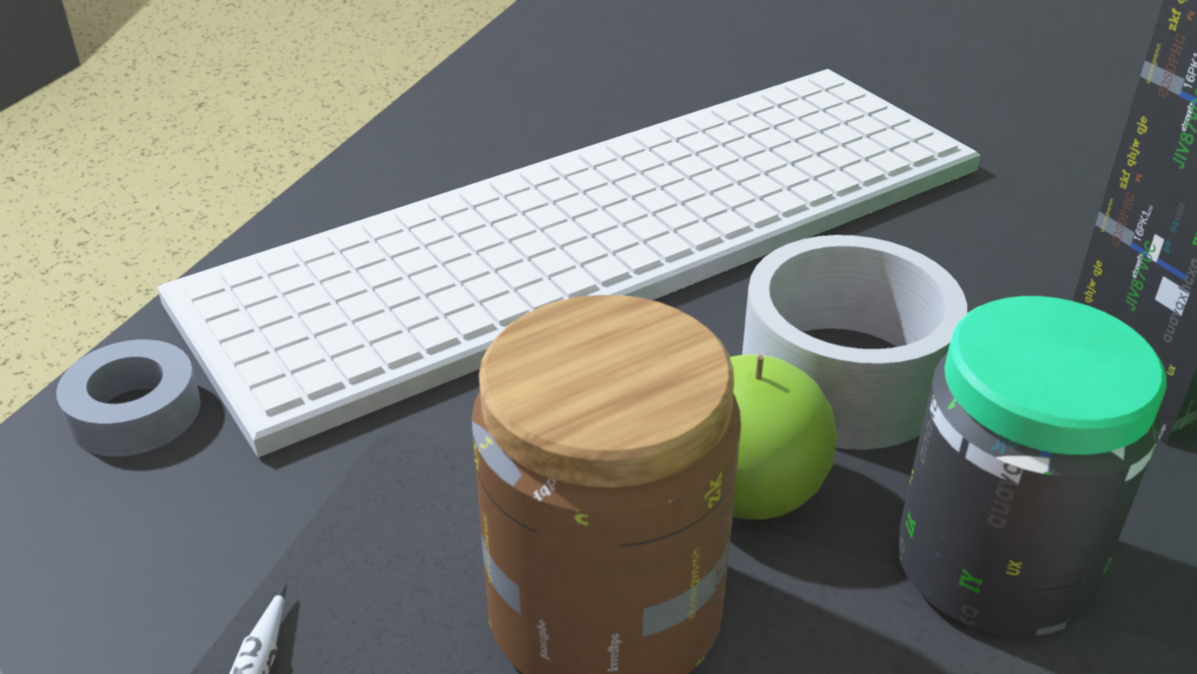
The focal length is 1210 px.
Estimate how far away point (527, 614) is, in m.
0.40
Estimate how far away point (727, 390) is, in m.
0.37
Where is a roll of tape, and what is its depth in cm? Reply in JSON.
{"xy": [136, 417], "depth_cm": 50.8}
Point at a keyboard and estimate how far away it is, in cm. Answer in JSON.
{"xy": [541, 245], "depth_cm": 61.4}
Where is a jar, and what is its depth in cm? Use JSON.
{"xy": [1028, 463], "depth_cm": 38.9}
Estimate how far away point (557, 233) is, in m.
0.62
